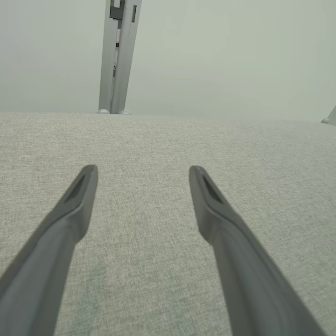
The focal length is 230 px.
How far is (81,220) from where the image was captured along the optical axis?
0.079 m

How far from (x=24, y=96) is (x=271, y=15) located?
2.303ft

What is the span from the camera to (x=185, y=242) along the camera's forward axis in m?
0.174

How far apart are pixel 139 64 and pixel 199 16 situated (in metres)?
0.192

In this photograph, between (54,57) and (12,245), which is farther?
(54,57)

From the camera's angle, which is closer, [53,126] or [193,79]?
[53,126]

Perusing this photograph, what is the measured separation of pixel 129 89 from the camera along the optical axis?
61.4 centimetres

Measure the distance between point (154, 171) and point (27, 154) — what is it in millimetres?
126

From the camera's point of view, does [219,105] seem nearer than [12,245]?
No

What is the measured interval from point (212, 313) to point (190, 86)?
2.099 ft

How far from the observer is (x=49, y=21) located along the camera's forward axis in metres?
0.439

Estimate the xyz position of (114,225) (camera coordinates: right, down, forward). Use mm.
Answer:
(-40, 43, 167)

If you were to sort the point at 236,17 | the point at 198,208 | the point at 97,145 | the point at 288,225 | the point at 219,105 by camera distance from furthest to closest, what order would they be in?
1. the point at 219,105
2. the point at 236,17
3. the point at 97,145
4. the point at 288,225
5. the point at 198,208

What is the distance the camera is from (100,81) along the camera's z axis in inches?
22.21

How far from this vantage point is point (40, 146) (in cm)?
21.8

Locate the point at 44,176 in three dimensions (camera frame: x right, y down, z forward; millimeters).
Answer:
(-107, 8, 186)

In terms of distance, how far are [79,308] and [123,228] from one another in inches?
2.34

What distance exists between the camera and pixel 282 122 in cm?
49.3

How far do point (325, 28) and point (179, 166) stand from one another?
32.91 inches

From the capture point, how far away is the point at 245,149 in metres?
0.319

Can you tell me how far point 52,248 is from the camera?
65 mm

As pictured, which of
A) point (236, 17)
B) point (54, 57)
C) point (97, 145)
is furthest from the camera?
point (236, 17)

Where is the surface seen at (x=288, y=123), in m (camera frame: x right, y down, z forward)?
(0.243, -0.090, 0.488)
